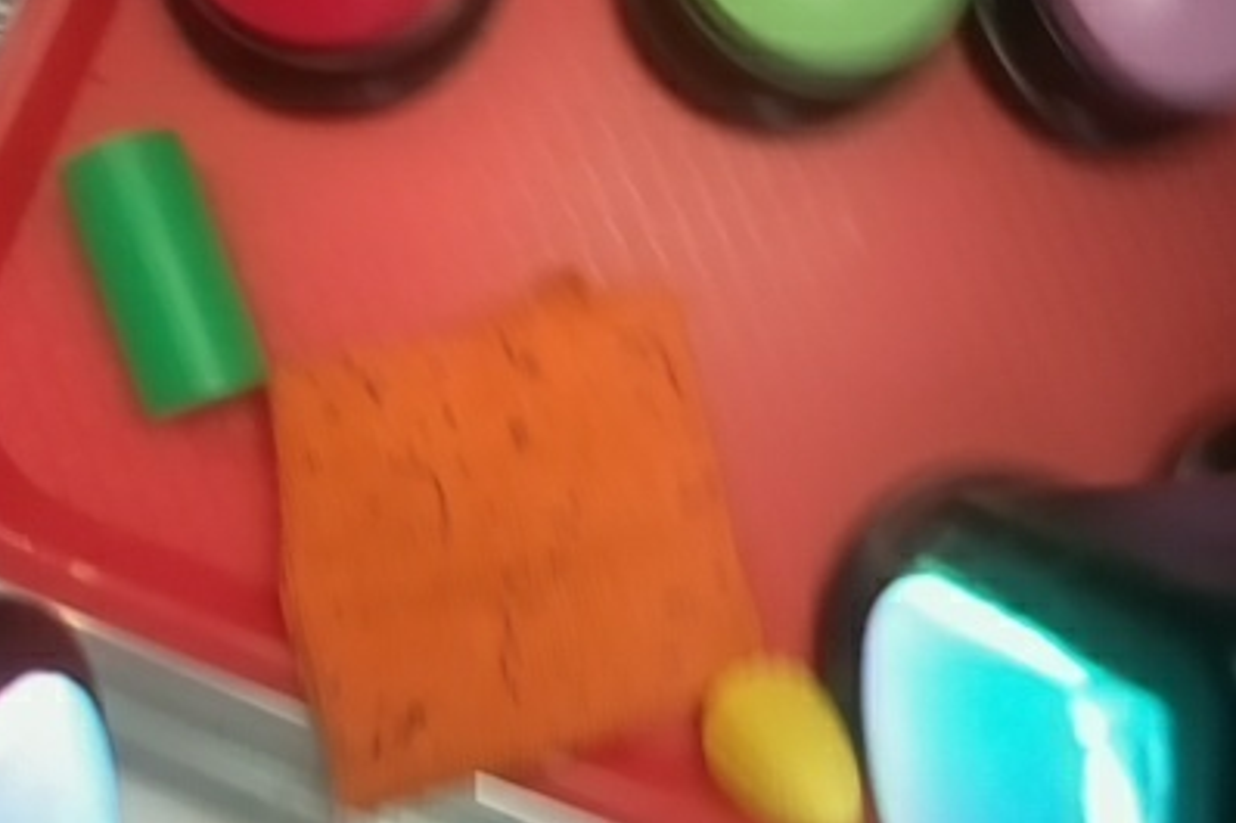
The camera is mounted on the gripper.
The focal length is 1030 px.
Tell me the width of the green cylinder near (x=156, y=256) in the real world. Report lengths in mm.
roughly 28 millimetres
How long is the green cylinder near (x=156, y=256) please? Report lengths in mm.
Probably 61 millimetres.
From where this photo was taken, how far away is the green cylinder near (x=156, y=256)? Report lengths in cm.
The camera is 22.0 centimetres from the green cylinder near (x=156, y=256).
